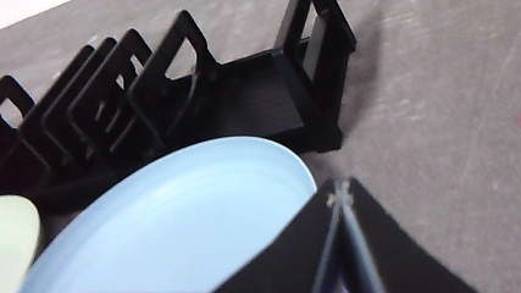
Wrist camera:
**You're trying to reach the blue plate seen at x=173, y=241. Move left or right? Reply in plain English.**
For the blue plate seen at x=173, y=241, it's left.

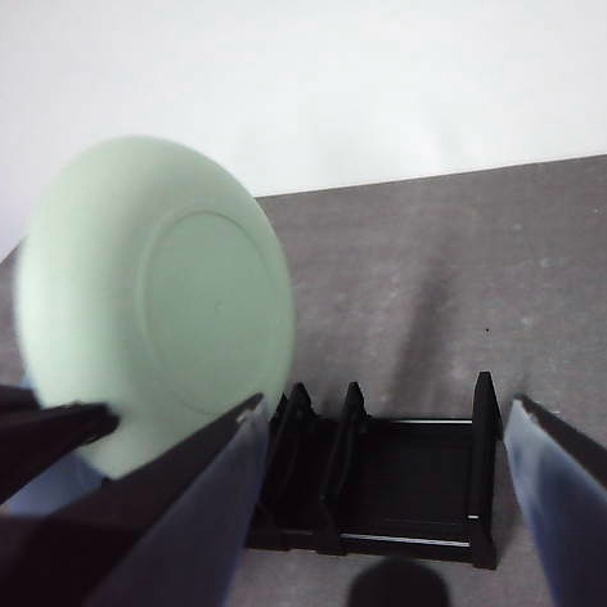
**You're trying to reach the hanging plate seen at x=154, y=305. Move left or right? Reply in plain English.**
For the hanging plate seen at x=154, y=305, it's left.

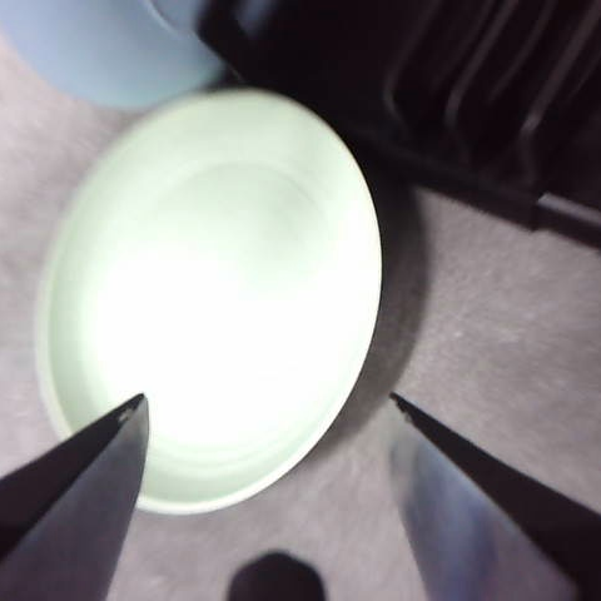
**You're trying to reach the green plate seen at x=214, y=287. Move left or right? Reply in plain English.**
For the green plate, it's left.

